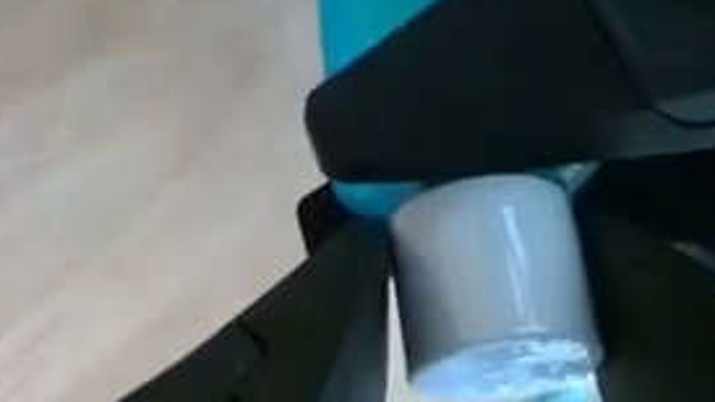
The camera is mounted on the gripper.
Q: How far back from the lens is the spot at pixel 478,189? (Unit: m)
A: 0.10m
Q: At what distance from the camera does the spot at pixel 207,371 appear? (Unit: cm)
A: 7cm
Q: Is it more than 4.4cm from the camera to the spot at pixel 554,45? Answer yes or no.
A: yes
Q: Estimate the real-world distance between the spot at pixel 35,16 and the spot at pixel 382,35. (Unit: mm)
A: 60mm
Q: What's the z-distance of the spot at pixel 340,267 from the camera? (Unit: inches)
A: 3in
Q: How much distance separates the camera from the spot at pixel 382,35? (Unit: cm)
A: 11cm
